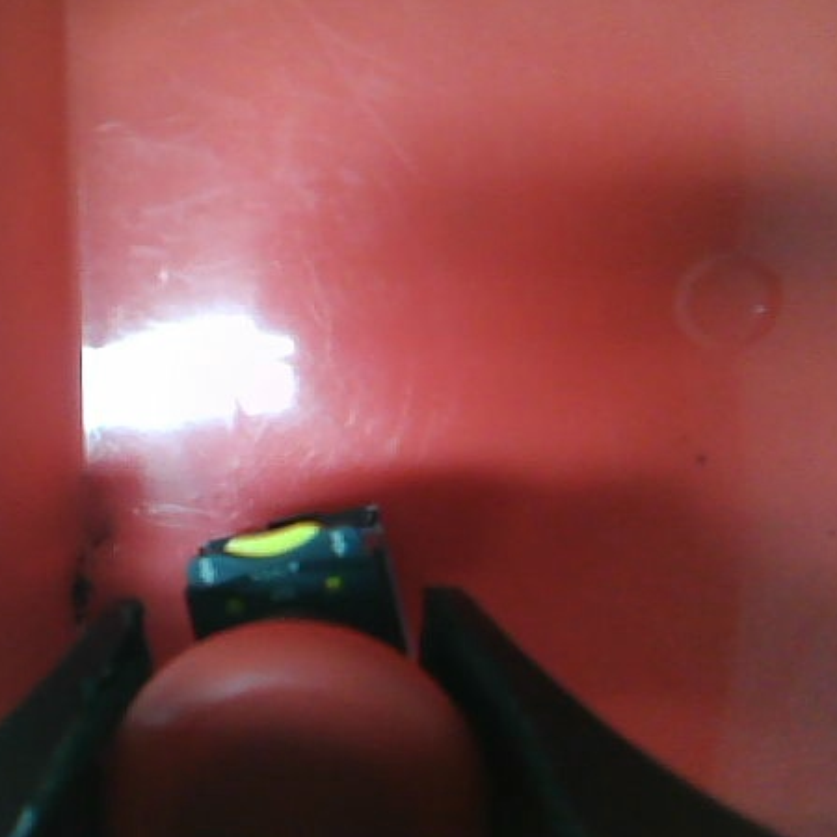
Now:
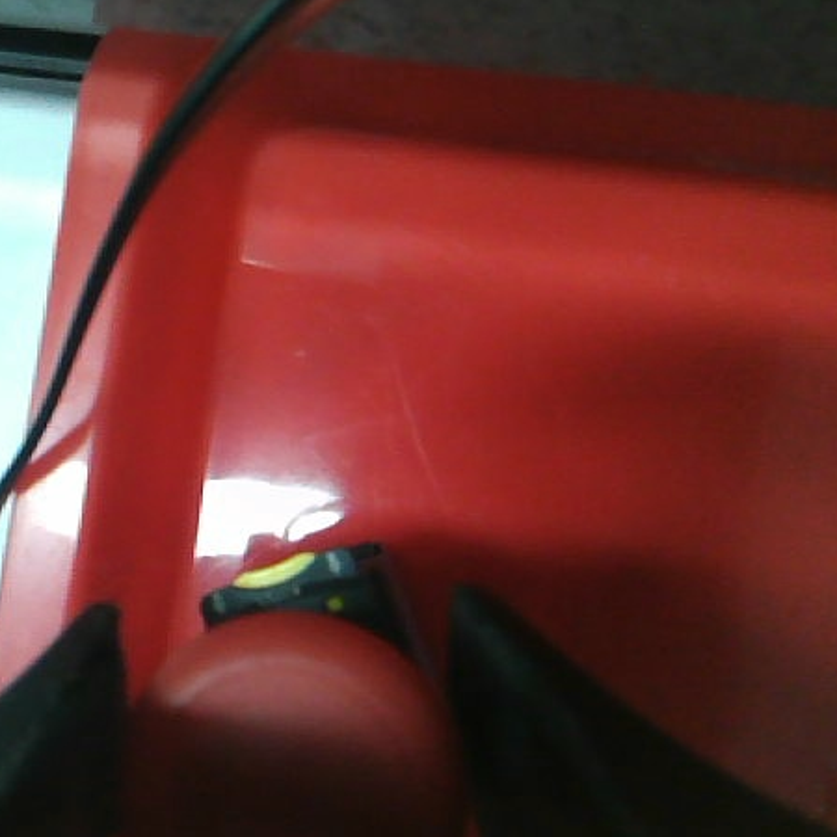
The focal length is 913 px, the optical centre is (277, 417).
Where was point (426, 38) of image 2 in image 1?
out of view
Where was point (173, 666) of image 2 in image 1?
on the gripper
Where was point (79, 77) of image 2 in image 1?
out of view
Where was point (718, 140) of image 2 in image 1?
out of view
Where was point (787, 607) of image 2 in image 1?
[696, 139]
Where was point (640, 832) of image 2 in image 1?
on the gripper
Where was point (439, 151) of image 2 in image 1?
out of view
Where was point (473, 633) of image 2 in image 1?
on the gripper
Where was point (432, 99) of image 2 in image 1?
out of view
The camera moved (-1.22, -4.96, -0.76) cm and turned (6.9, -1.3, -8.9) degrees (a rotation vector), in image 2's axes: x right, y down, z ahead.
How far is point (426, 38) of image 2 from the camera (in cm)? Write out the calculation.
In image 1: out of view, so can't triangulate
Depth ~ 17.5 cm
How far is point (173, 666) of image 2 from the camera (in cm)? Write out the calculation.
In image 1: it moves with the camera, so can't triangulate
Depth ~ 9.7 cm
